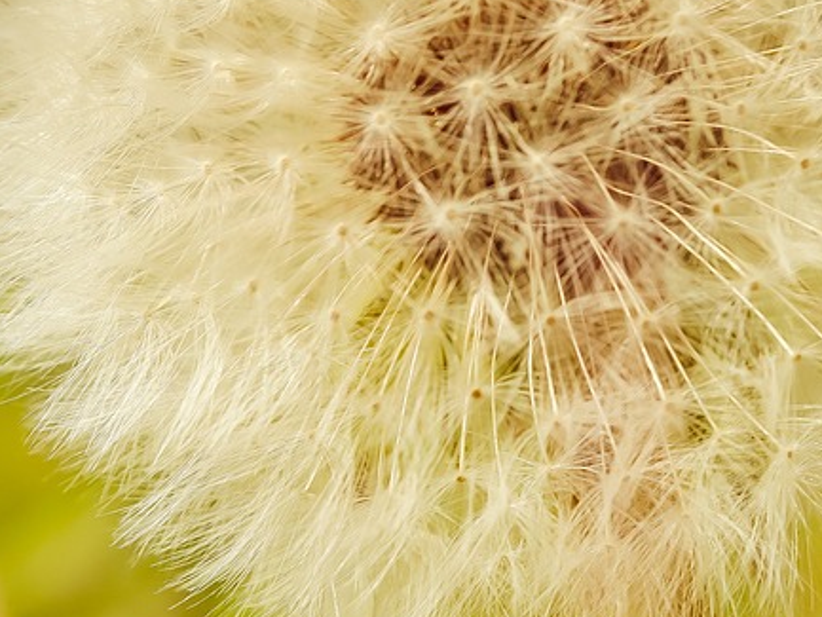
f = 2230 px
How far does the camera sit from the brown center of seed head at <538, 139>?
85 millimetres.

